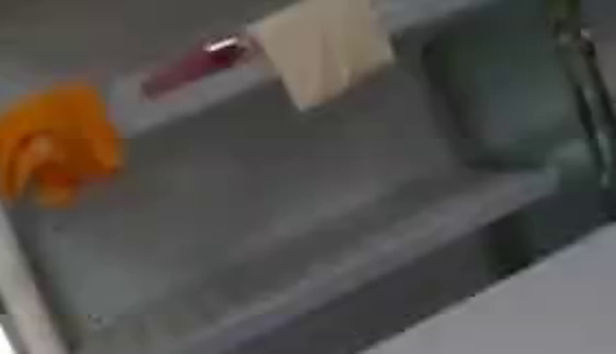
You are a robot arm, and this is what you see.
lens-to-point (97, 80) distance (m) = 1.48
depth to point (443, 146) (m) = 1.64
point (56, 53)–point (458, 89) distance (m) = 0.81
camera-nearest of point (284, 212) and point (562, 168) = point (562, 168)
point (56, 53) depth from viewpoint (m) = 1.46
